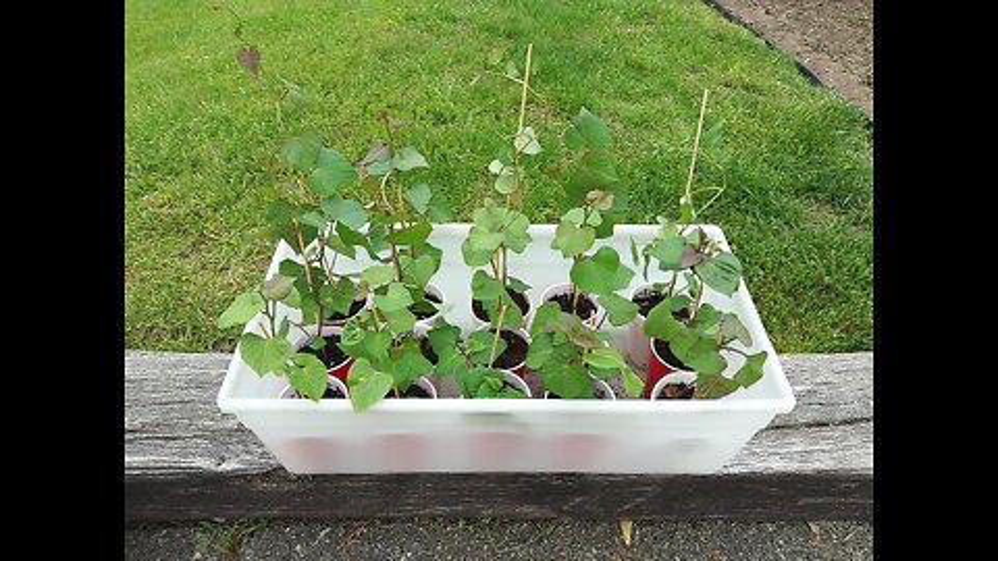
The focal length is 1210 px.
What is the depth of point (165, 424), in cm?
175.0
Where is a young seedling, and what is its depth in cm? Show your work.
Pixel: (308, 269)
Endpoints: (283, 375), (319, 138)
Span in pixels = sqrt((319 - 283)^2 + (375 - 138)^2) = 240 px
Real span ≈ 29.8 cm
Distance = focal length * real span / span in pixels = 1210 * 29.8 / 240 = 150.2 cm
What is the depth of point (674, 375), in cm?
162.0
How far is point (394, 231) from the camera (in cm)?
159.4
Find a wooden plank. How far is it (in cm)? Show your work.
Pixel: (256, 483)
Endpoints: (125, 458), (868, 464)
Span in pixels = sqrt((868 - 125)^2 + (464 - 458)^2) = 743 px
Real span ≈ 107.1 cm
Distance = focal length * real span / span in pixels = 1210 * 107.1 / 743 = 174.4 cm
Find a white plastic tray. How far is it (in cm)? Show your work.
Pixel: (514, 416)
Endpoints: (227, 412), (789, 387)
Span in pixels = sqrt((789 - 227)^2 + (412 - 387)^2) = 563 px
Real span ≈ 72.5 cm
Distance = focal length * real span / span in pixels = 1210 * 72.5 / 563 = 155.8 cm
